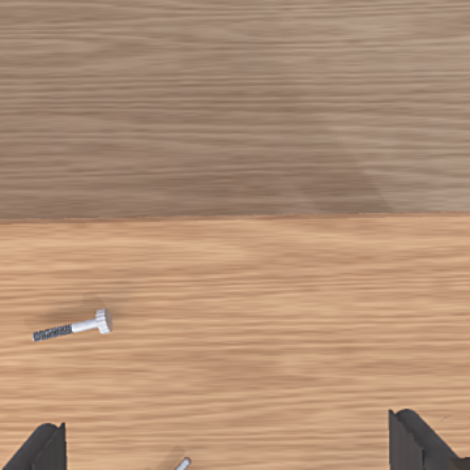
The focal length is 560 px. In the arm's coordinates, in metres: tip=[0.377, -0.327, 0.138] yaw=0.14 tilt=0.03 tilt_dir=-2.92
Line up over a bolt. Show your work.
Bolt: pixel (72, 328)
Spot straight below the gripper: (234, 337)
Gap right in the picture ≈ -0.075 m
Gap up in the picture ≈ 0.010 m
Picture right, in the arm's axes = (cos(yaw), sin(yaw)) = (cos(0.14), sin(0.14)) = (0.990, 0.140)
Picture up, in the arm's axes = (-sin(yaw), cos(yaw)) = (-0.140, 0.990)
Move = gap right * picture right + gap up * picture up = -0.075 * (0.990, 0.140) + 0.010 * (-0.140, 0.990) = (-0.076, -0.001) m
New position = tip + move = (0.377, -0.327) + (-0.076, -0.001) = (0.301, -0.328) m
Distance to move = sqrt((-0.076)^2 + (-0.001)^2) = 0.076 m
Lined up before the move (within 0.02 m)? 0.076 >= 0.02, so no
